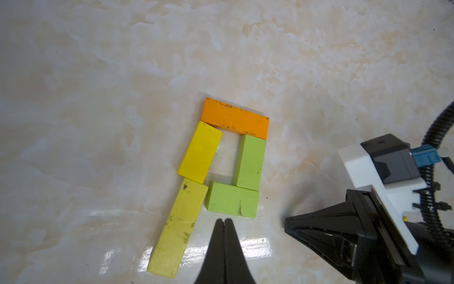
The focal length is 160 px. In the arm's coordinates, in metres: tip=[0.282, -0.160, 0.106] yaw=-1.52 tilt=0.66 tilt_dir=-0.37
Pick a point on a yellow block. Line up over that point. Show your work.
Yellow block: pixel (172, 243)
Going straight down, the gripper lands at: (202, 197)
Error right in the image ≈ -0.030 m
Error up in the image ≈ -0.040 m
Image right, in the arm's axes = (cos(yaw), sin(yaw)) = (cos(-1.52), sin(-1.52)) = (0.051, -0.999)
Image up, in the arm's axes = (-sin(yaw), cos(yaw)) = (0.999, 0.051)
Move = error right × image right + error up × image up = -0.030 × (0.051, -0.999) + (-0.040) × (0.999, 0.051) = (-0.041, 0.028) m
Goal = tip + move = (0.282, -0.160) + (-0.041, 0.028) = (0.241, -0.132) m
Length of the move = √((-0.041)² + 0.028²) = 0.050 m
Lined up already (within 0.02 m)? 0.050 ≥ 0.02, so no
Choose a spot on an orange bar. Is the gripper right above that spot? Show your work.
Orange bar: pixel (223, 115)
Going straight down, the gripper lands at: (202, 197)
Error right in the image ≈ 0.023 m
Error up in the image ≈ 0.087 m
Image right, in the arm's axes = (cos(yaw), sin(yaw)) = (cos(-1.52), sin(-1.52)) = (0.051, -0.999)
Image up, in the arm's axes = (-sin(yaw), cos(yaw)) = (0.999, 0.051)
Move = error right × image right + error up × image up = 0.023 × (0.051, -0.999) + 0.087 × (0.999, 0.051) = (0.088, -0.019) m
Goal = tip + move = (0.282, -0.160) + (0.088, -0.019) = (0.370, -0.179) m
Length of the move = √(0.088² + (-0.019)²) = 0.090 m
Lined up (within 0.02 m)? 0.090 ≥ 0.02, so no
